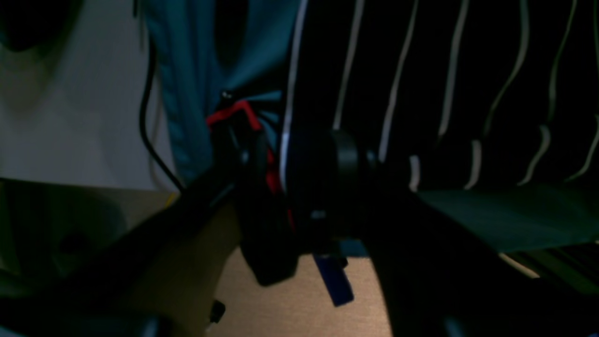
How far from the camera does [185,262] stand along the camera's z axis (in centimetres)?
6.6

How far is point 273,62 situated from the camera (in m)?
0.133

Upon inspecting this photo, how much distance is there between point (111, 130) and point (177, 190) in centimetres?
5.4

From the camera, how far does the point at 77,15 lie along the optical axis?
0.142 metres

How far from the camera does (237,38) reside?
0.136 metres

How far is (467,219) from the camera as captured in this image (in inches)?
5.61

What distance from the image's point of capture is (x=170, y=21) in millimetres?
122

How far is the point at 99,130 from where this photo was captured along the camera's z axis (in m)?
0.154

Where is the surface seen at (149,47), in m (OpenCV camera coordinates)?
(-0.086, -0.069, 0.141)

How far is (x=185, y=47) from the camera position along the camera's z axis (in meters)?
0.125

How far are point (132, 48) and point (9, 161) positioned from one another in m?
0.118

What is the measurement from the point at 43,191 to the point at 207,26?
1217 mm

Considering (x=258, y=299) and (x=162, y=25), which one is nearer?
(x=162, y=25)

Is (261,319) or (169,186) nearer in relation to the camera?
(169,186)

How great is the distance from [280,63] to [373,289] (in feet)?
3.253

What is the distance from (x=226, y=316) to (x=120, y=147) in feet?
3.461

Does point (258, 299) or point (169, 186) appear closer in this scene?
point (169, 186)

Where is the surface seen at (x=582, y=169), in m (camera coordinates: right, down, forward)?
(0.145, -0.001, 0.129)

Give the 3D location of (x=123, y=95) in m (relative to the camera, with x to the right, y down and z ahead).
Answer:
(-0.107, -0.045, 0.149)

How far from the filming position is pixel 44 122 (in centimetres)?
15.7

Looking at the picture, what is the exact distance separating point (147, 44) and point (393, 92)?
0.454 ft
